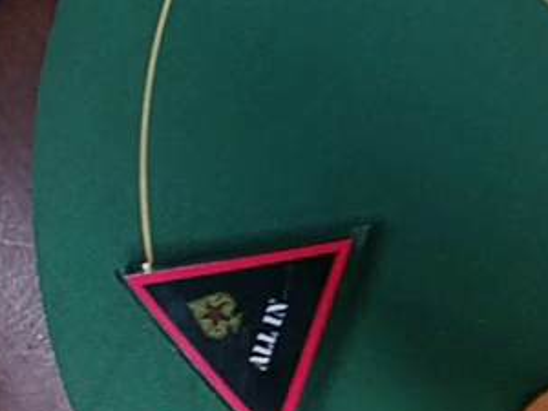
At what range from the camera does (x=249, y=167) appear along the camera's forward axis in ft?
0.559

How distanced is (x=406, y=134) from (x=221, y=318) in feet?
0.230

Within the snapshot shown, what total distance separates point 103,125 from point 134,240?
0.034 m

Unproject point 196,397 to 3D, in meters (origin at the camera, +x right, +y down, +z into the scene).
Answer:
(-0.023, 0.054, 0.170)

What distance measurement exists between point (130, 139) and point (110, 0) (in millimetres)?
43

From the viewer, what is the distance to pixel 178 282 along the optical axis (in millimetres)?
161

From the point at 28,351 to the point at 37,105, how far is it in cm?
7.4

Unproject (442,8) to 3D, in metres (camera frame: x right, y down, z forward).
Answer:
(0.048, -0.056, 0.166)

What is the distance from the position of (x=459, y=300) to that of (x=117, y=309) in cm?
9.5

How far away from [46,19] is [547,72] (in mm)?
153

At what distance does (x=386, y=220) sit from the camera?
0.544 ft

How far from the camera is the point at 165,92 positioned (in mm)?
174

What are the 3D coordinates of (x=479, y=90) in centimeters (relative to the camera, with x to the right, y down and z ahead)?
(5.7, -3.2, 16.4)

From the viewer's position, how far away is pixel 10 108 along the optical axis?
0.595 feet

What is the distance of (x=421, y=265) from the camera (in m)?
0.164

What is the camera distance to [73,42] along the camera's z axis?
178 mm

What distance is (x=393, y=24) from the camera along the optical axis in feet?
0.549

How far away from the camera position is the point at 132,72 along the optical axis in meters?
0.175
